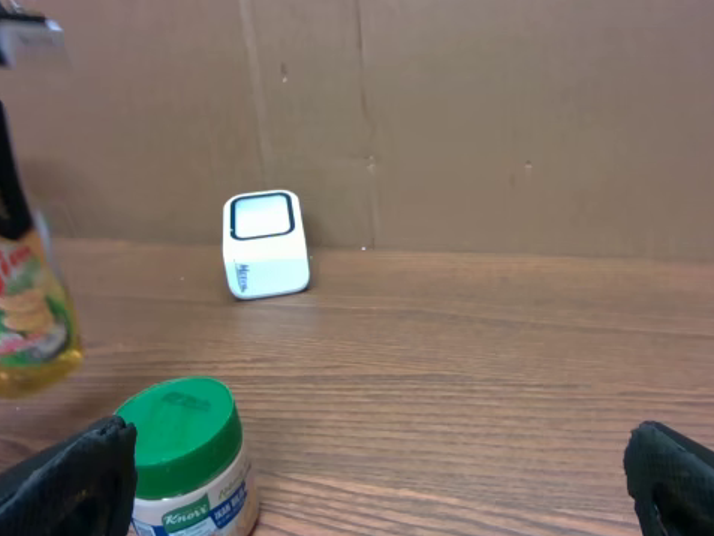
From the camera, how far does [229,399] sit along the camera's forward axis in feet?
0.899

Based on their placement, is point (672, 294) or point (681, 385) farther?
point (672, 294)

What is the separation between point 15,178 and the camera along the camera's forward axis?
286 mm

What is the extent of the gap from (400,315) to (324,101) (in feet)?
0.930

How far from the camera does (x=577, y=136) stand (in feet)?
1.727

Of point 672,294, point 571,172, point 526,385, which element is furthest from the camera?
point 571,172

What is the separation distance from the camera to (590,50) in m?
0.487

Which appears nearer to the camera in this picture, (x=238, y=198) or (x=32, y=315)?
(x=32, y=315)

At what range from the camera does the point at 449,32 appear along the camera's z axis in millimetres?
521

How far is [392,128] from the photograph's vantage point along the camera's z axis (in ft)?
1.918

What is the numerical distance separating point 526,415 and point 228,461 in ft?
0.699

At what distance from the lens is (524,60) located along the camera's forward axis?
0.511 metres

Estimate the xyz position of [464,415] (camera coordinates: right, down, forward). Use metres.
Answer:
(0.081, 0.110, 0.357)

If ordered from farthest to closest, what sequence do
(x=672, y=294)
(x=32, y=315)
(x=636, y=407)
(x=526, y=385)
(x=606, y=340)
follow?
(x=672, y=294)
(x=606, y=340)
(x=526, y=385)
(x=636, y=407)
(x=32, y=315)

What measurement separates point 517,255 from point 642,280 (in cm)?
14.8

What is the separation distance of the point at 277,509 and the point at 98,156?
624mm

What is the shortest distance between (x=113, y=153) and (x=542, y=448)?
685mm

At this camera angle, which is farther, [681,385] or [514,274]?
[514,274]

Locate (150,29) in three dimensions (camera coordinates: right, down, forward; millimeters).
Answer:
(-257, -299, 624)

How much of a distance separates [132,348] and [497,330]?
1.160 ft

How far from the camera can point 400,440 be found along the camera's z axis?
343 mm

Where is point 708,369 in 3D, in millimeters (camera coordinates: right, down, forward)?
(290, 83, 375)

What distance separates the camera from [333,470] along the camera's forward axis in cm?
32.5
